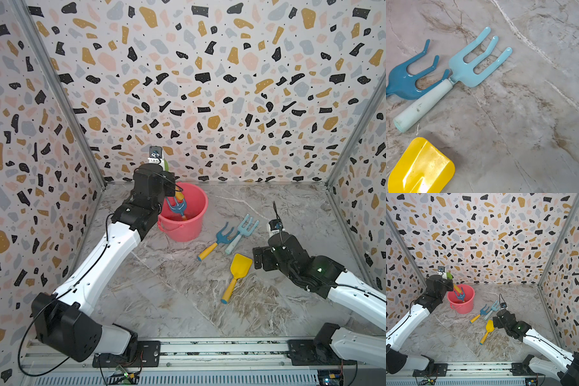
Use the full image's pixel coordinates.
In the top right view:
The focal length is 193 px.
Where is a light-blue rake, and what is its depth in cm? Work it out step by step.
Pixel: (470, 70)
Endpoints: (398, 129), (496, 43)
Size in the image = √((496 - 398)² + (129 - 43)²) = 130 px
True size ≈ 21.2 cm
Depth = focal length × true size / size in the image = 193 × 21.2 / 130 = 31.5 cm
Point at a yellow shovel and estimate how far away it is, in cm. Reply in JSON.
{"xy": [419, 177], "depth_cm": 26.3}
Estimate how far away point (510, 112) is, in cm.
30.5
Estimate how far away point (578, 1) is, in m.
0.383
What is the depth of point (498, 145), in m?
0.288
